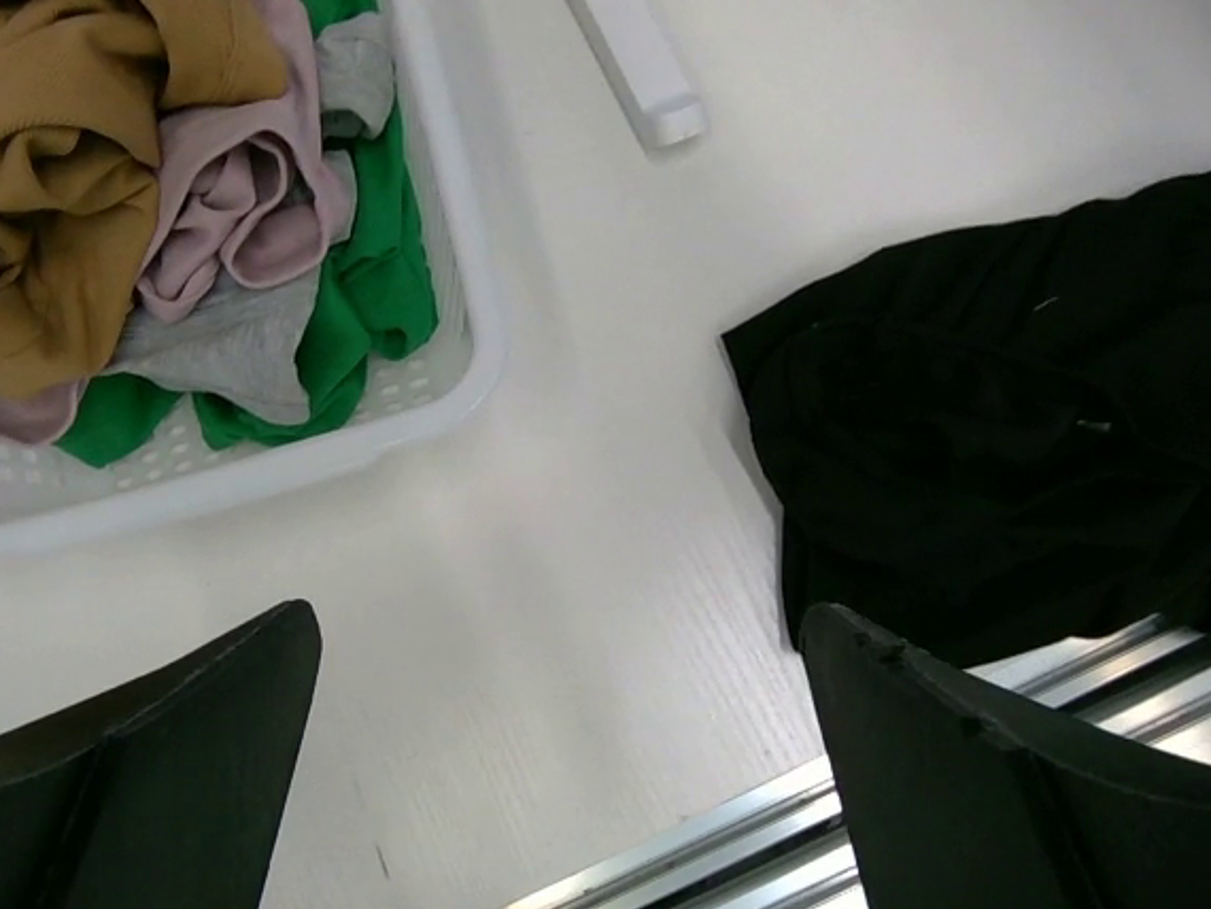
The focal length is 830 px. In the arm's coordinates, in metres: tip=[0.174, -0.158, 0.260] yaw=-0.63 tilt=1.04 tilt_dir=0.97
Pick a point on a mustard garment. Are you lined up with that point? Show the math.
Mustard garment: pixel (30, 100)
Spot straight below the gripper: (592, 648)
Offset right in the picture ~ -0.183 m
Offset up in the picture ~ 0.172 m
Picture right, in the arm's axes = (cos(yaw), sin(yaw)) = (cos(-0.63), sin(-0.63)) = (0.808, -0.589)
Picture up, in the arm's axes = (-sin(yaw), cos(yaw)) = (0.589, 0.808)
Move = offset right * picture right + offset up * picture up = -0.183 * (0.808, -0.589) + 0.172 * (0.589, 0.808) = (-0.047, 0.247) m
Target = tip + move = (0.174, -0.158) + (-0.047, 0.247) = (0.127, 0.089) m
Distance to move = sqrt((-0.047)**2 + 0.247**2) = 0.251 m
Lined up (within 0.02 m)? 0.251 >= 0.02, so no
